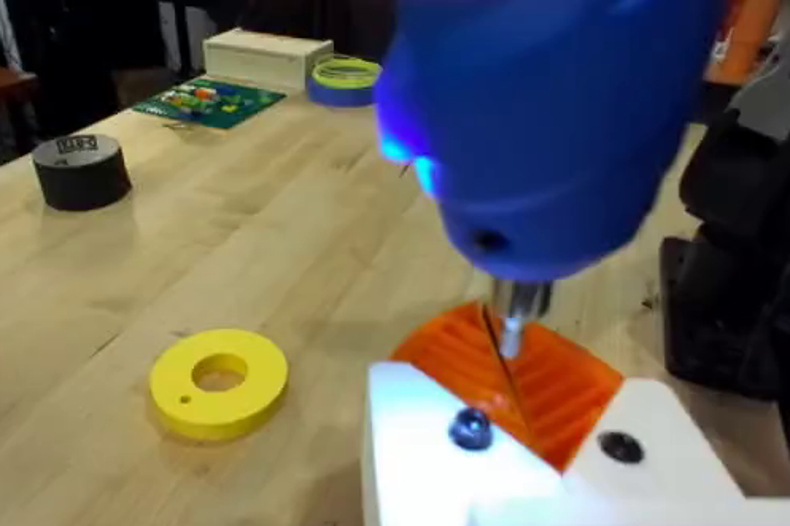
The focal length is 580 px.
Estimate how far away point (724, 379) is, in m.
0.405
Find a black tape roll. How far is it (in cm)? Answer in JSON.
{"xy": [80, 159], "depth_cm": 59.5}
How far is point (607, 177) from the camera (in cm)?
7.9
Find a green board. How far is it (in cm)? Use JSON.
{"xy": [228, 104], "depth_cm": 85.5}
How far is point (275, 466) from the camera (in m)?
0.343
